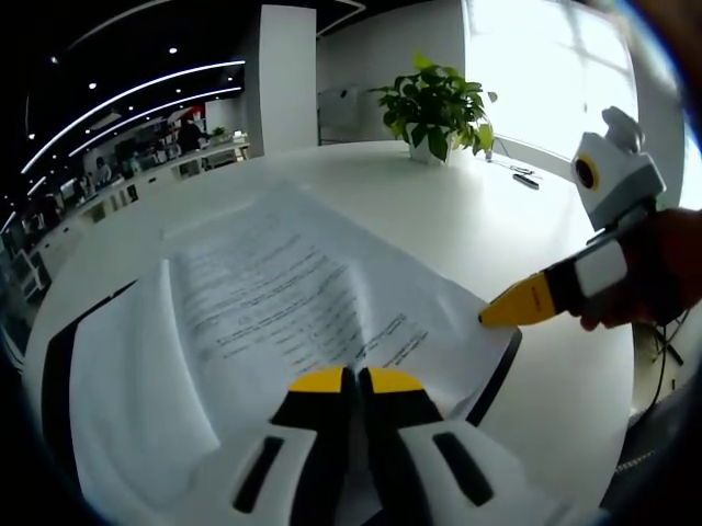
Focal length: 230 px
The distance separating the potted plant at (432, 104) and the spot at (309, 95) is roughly 2.56 m.
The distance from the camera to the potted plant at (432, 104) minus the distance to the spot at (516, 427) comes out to 0.41 m.
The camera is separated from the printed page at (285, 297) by 0.17 m.
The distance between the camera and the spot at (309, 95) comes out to 2.30 m.
